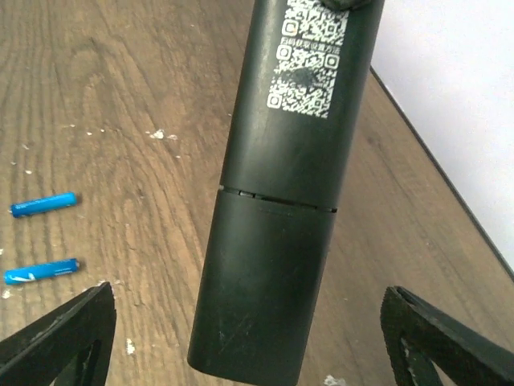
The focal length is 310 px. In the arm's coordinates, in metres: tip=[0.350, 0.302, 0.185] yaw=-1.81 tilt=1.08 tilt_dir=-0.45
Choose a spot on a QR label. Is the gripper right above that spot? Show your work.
QR label: pixel (309, 52)
Spot straight below the gripper: (251, 312)
Gap right in the image: about -0.001 m
Gap up in the image: about 0.065 m
Image right, in the arm's axes = (cos(yaw), sin(yaw)) = (cos(-1.81), sin(-1.81)) = (-0.237, -0.972)
Image up, in the arm's axes = (-sin(yaw), cos(yaw)) = (0.972, -0.237)
Move = gap right * image right + gap up * image up = -0.001 * (-0.237, -0.972) + 0.065 * (0.972, -0.237) = (0.063, -0.014) m
New position = tip + move = (0.350, 0.302) + (0.063, -0.014) = (0.413, 0.288) m
Length of the move = sqrt(0.063^2 + (-0.014)^2) = 0.065 m
Lined up (within 0.02 m)? 0.065 >= 0.02, so no
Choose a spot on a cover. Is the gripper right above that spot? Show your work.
Cover: pixel (269, 297)
Spot straight below the gripper: (251, 312)
Gap right in the image: about 0.005 m
Gap up in the image: about 0.004 m
Image right, in the arm's axes = (cos(yaw), sin(yaw)) = (cos(-1.81), sin(-1.81)) = (-0.237, -0.972)
Image up, in the arm's axes = (-sin(yaw), cos(yaw)) = (0.972, -0.237)
Move = gap right * image right + gap up * image up = 0.005 * (-0.237, -0.972) + 0.004 * (0.972, -0.237) = (0.003, -0.006) m
New position = tip + move = (0.350, 0.302) + (0.003, -0.006) = (0.353, 0.296) m
Length of the move = sqrt(0.003^2 + (-0.006)^2) = 0.007 m
Lined up (within 0.02 m)? 0.007 < 0.02, so yes
